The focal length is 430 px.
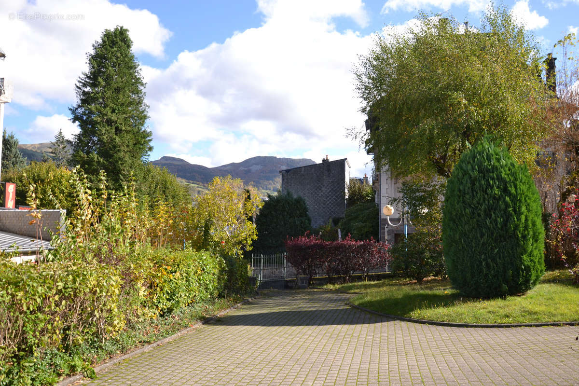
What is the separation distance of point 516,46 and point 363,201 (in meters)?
25.1

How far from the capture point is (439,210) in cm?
1794

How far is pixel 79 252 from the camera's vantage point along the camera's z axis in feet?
25.1

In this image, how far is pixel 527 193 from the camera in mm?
11609

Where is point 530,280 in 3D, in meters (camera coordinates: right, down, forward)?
(6.39, 2.31, 11.40)

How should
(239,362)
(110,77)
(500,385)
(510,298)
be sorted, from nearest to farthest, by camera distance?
(500,385), (239,362), (510,298), (110,77)

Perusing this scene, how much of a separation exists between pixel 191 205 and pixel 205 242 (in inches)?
591

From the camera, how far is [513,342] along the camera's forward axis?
796 cm

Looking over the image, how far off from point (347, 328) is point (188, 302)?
160 inches

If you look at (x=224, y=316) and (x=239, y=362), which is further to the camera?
(x=224, y=316)

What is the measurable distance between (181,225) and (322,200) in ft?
86.9

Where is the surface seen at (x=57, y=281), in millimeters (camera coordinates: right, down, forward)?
(-3316, 1264, 6121)

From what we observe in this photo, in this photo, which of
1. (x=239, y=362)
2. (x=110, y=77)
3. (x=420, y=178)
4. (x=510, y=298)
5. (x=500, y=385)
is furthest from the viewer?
(x=110, y=77)

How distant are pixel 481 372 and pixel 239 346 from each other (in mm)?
4514

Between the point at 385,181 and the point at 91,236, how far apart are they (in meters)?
23.4

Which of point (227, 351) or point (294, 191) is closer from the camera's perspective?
point (227, 351)

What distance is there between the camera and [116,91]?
115 ft

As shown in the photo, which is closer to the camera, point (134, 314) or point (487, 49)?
point (134, 314)

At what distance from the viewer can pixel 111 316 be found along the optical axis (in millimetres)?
7617

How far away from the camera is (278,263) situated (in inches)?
894

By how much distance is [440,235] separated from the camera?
58.2 ft

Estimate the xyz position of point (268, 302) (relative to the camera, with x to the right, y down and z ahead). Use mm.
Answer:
(-768, 4111, 16062)

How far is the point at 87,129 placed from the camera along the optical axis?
110 feet
